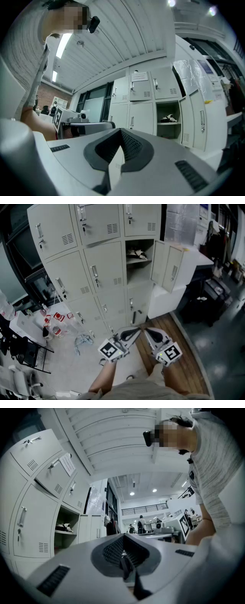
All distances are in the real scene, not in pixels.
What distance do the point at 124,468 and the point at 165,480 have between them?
4459 mm

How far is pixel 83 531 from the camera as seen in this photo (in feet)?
1.609

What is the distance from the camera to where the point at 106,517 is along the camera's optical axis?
2264 mm

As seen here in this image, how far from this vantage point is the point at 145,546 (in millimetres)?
60

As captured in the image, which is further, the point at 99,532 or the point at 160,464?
the point at 160,464

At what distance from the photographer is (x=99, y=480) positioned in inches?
59.07

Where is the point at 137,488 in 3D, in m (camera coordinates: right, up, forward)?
(1.274, 1.540, 4.744)

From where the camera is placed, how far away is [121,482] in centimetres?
420.1

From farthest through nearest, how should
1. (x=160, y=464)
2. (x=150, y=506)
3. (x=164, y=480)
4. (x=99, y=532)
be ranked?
1. (x=150, y=506)
2. (x=164, y=480)
3. (x=160, y=464)
4. (x=99, y=532)

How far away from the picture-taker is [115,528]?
206.6 centimetres

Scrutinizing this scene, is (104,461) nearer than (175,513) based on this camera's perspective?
Yes

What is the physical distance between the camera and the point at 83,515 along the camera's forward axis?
556 mm

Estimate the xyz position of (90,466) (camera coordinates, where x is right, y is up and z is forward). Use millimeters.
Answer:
(-864, 1058, 1235)

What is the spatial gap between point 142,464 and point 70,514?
5.693 feet

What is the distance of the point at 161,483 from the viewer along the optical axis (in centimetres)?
415.3

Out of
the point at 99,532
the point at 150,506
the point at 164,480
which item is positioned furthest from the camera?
the point at 150,506

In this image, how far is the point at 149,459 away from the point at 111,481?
282.9cm

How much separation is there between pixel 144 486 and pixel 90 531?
502.8 cm

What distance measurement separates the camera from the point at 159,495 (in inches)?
215.64

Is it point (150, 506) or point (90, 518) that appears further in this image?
point (150, 506)

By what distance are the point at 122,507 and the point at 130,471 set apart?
4.377 metres

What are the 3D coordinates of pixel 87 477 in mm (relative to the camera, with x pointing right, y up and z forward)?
(-936, 782, 1319)

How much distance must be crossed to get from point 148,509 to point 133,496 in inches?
76.63
